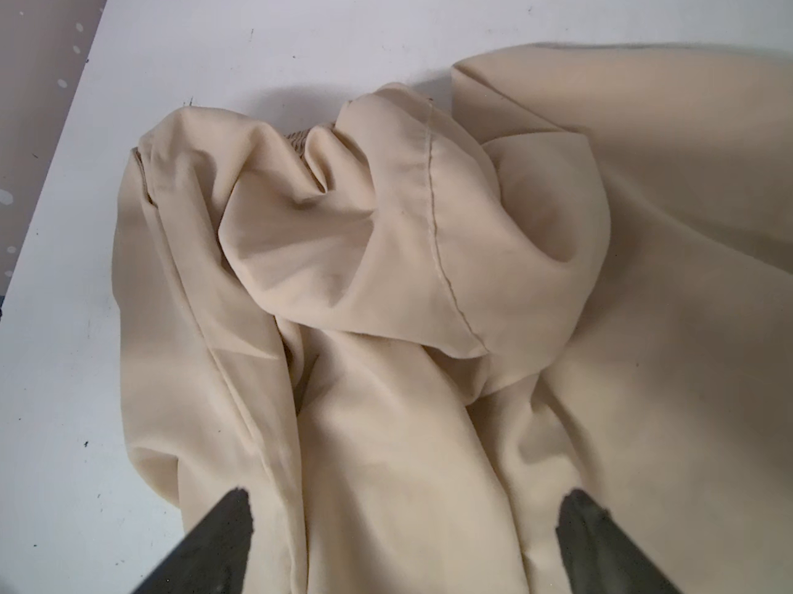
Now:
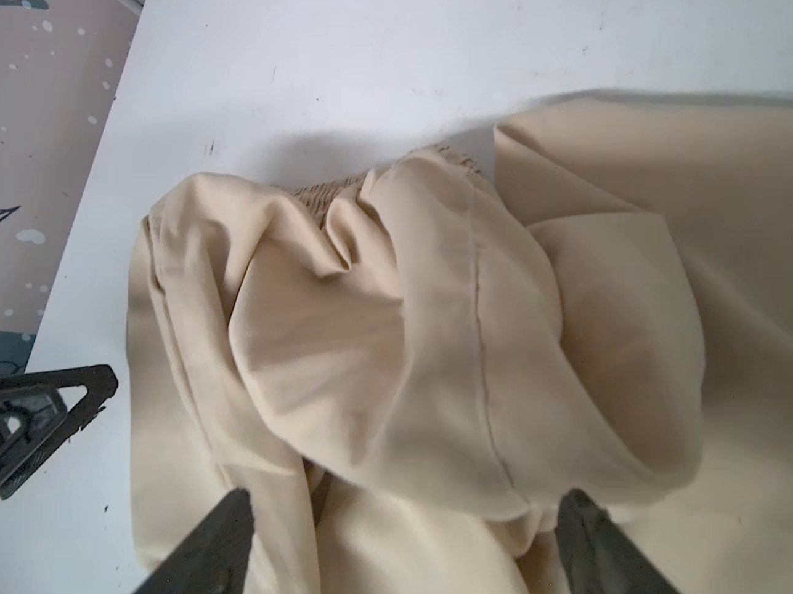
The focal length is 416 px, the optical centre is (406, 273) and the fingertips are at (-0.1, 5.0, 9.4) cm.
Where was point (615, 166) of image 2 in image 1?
[549, 98]
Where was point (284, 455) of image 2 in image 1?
[269, 342]
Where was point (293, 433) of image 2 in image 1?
[279, 302]
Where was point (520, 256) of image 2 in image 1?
[467, 150]
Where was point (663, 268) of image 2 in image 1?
[580, 167]
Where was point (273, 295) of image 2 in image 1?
[258, 209]
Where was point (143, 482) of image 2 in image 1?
[134, 388]
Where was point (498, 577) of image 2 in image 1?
[448, 410]
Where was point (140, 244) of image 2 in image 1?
[130, 170]
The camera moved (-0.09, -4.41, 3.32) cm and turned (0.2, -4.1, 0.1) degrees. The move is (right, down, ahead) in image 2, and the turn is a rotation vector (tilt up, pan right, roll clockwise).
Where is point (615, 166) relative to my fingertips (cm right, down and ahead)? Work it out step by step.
In image 1: (549, 98)
Lens distortion: small, but non-square pixels can throw off triangulation
Estimated depth ≈ 20.1 cm
Right of the camera ≈ 10.1 cm
Down from the camera ≈ -4.9 cm
From the fingertips = (right, down, depth) − fingertips = (10.1, -4.9, 20.1) − (-0.1, 5.0, 9.4) = (10.2, -9.9, 10.7) cm
Is that point where the fingertips would close? no
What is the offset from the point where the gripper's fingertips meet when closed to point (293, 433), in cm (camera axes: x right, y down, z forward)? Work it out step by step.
In image 1: (279, 302)
Lens distortion: small
Without the rotation = (279, 302) rotated by (-0.2, 4.1, -0.1) degrees = (311, 303)
Shift in y = 303 − 433 = -130 px
Pixels from centre = 303 − 273 = 30 px
Depth = (focal length × move down − pixels from centre × move ahead) / shift = (416 × (-4.41) − 30 × 3.32) / (-130) = (-1834.56 − 99.6) / (-130) = -1934.16 / (-130) = 14.9 cm
Right of the camera ≈ -4.0 cm
Down from the camera ≈ 5.3 cm
From the fingertips = (right, down, depth) − fingertips = (-4.0, 5.3, 14.9) − (-0.1, 5.0, 9.4) = (-3.9, 0.3, 5.5) cm
Is that point where the fingertips would close? no
